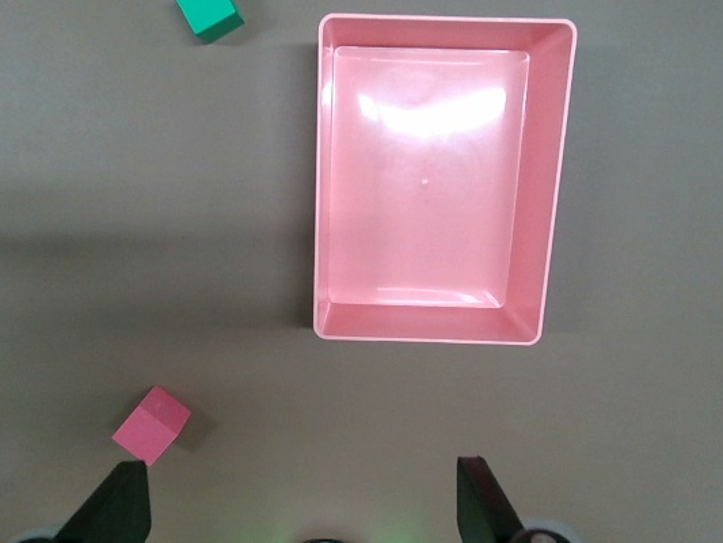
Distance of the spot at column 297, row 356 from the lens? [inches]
approx. 26.4 inches

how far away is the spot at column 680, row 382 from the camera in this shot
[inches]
approx. 27.0 inches

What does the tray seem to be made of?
Shiny plastic, it seems.

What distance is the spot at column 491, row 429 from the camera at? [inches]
approx. 27.5 inches

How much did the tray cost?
The photo can't tell me that.

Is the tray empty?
Yes, it's empty.

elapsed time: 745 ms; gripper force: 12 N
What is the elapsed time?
745 ms

